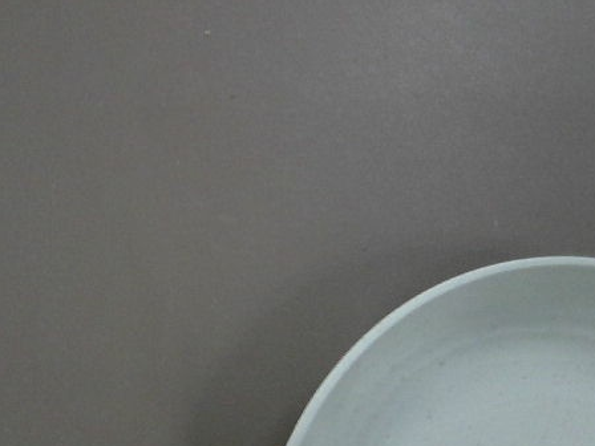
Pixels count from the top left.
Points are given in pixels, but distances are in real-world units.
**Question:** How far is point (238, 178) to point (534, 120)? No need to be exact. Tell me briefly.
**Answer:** About 0.12 meters apart.

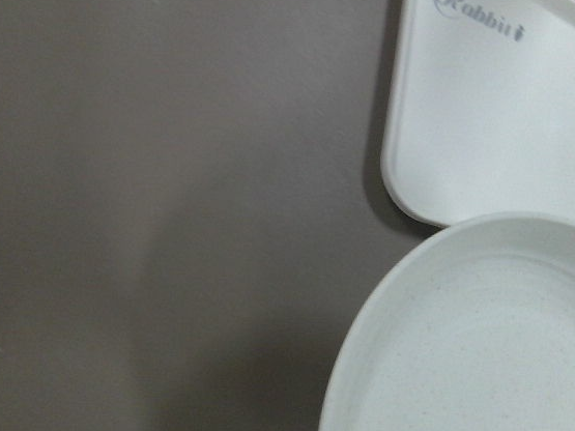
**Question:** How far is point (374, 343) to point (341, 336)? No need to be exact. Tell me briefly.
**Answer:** About 0.08 meters apart.

